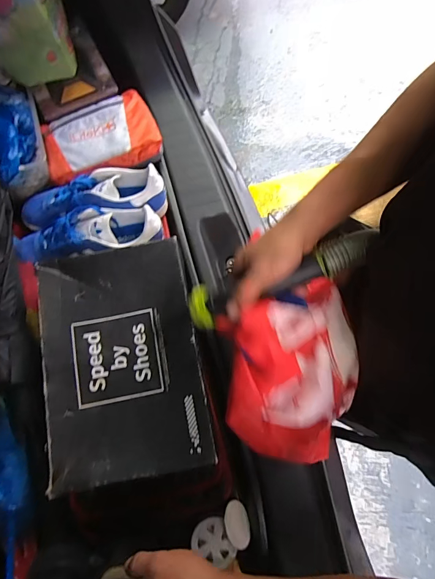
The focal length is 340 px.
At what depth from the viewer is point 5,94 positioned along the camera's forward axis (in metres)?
0.623

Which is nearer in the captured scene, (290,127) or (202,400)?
(202,400)

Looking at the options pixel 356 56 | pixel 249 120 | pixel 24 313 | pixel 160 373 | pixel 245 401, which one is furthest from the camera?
pixel 356 56

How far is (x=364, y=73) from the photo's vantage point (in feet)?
5.592

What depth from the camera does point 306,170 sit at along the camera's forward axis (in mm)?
1515

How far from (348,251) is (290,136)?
4.504 feet

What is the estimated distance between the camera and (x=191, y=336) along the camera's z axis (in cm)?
49.9

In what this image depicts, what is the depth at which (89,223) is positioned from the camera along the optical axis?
59.5 cm

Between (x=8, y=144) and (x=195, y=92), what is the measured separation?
435mm

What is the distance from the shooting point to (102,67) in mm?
705

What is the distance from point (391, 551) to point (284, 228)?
1.259 m

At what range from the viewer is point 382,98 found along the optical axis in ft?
5.410

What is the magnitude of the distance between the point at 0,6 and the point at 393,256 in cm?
67.3

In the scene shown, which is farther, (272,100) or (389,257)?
(272,100)

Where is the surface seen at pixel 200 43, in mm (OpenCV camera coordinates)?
(-84, -1226, 1698)

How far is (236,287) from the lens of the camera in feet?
1.286

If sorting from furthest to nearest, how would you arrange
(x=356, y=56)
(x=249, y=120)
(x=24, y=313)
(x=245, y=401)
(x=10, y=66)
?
(x=356, y=56)
(x=249, y=120)
(x=10, y=66)
(x=24, y=313)
(x=245, y=401)

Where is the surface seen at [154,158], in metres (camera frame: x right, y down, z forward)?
(-0.129, -0.266, 0.694)

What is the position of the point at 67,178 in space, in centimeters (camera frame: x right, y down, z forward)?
(-28.8, -21.3, 65.4)

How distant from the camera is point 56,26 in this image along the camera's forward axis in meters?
0.598

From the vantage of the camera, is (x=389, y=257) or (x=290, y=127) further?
(x=290, y=127)

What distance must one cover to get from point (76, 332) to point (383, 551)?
122.8 cm

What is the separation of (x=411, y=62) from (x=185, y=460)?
215.0 cm
